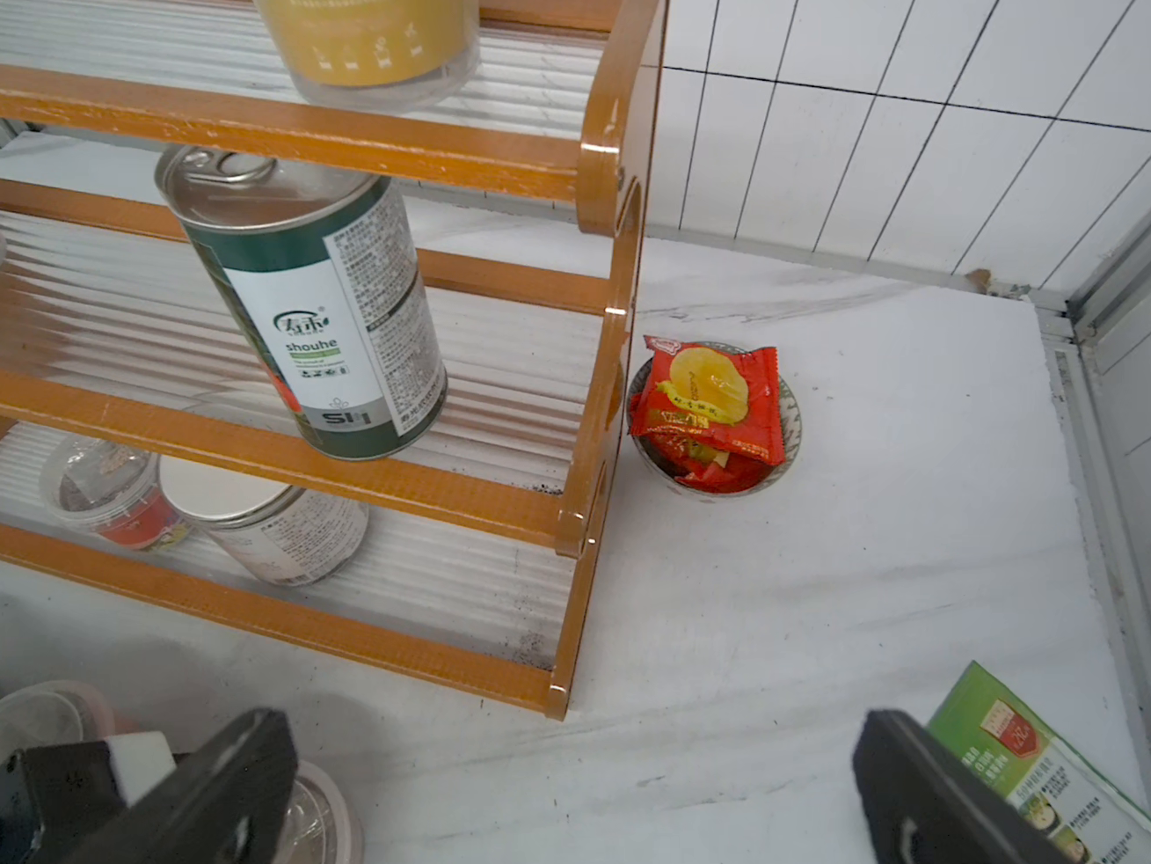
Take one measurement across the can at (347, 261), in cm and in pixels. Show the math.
Actual size ≈ 6.8 cm
Opposite edges: (239, 325), (407, 227)
Apparent size = √((407 − 239)² + (325 − 227)²) = 194 px
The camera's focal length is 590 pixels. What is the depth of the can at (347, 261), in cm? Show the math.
Distance = focal length × actual size / apparent size = 590 × 6.8 / 194 = 20.7 cm
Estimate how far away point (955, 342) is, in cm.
51.5
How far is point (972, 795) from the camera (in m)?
0.07
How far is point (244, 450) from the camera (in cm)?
27.5
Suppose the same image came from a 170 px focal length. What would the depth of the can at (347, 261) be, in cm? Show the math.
Distance = focal length × actual size / apparent size = 170 × 6.8 / 194 = 6.0 cm
